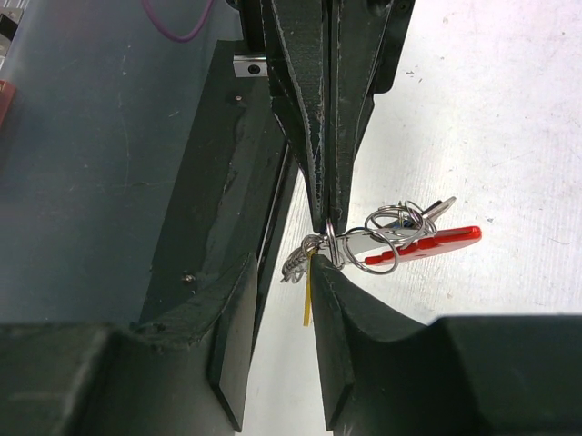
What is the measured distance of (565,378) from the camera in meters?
0.030

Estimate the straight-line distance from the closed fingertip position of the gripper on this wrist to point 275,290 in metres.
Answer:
0.276

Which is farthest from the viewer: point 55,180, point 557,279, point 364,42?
point 55,180

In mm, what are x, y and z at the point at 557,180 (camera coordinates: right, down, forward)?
(288, -39, 379)

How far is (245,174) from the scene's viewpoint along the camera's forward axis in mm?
453

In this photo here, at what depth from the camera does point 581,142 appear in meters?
0.383

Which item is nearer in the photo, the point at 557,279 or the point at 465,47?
the point at 557,279

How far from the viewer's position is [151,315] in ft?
1.441

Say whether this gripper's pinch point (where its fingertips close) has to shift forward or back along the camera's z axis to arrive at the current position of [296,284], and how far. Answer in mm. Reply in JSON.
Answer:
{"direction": "forward", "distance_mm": 263}

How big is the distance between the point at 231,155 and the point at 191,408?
16.59 inches

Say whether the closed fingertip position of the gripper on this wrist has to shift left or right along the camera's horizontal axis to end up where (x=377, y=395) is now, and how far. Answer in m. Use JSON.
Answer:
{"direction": "right", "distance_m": 0.017}

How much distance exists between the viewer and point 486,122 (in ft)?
1.337

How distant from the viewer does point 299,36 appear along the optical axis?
0.119 m

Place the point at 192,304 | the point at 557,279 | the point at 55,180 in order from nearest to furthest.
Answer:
the point at 192,304, the point at 557,279, the point at 55,180

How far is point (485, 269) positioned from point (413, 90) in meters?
0.224

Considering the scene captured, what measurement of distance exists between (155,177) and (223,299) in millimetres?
425

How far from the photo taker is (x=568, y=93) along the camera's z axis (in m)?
0.396

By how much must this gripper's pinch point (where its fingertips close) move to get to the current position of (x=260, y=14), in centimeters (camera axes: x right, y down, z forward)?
(-1.0, -11.1, 1.3)

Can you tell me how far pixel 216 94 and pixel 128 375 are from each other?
0.489m

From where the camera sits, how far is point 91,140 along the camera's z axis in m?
0.514

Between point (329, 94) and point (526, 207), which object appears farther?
point (526, 207)

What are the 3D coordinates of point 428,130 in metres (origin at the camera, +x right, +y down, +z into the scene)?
(0.164, -0.102, 0.419)

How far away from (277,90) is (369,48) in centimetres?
5.9

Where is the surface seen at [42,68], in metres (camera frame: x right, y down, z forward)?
(-0.393, -0.236, 0.564)

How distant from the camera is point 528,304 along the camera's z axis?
36.1cm

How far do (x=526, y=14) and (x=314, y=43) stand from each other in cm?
45.0

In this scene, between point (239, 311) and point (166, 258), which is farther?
point (166, 258)
